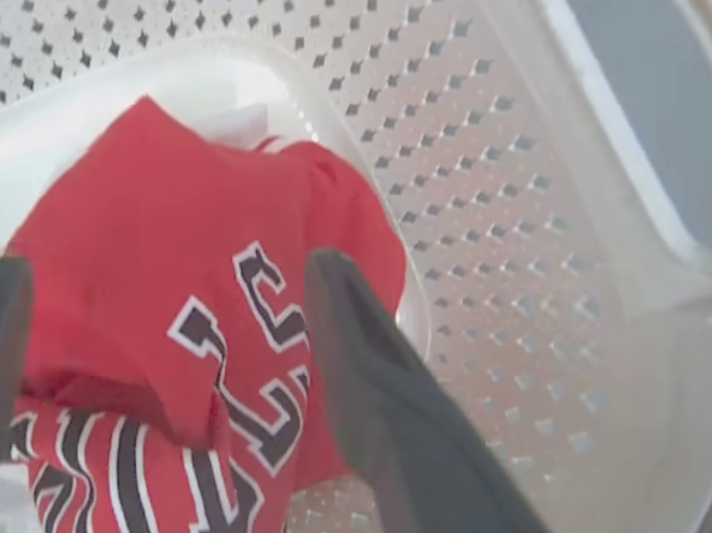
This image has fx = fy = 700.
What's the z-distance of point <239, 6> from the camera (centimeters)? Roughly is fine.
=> 26 centimeters from the camera.
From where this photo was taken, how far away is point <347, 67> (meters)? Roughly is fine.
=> It's 0.27 meters away.
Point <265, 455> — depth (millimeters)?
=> It's 200 millimeters away.
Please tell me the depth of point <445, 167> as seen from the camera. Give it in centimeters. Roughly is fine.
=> 26 centimeters, roughly.
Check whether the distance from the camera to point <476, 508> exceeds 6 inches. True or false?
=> False
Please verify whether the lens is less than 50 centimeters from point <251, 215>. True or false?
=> True
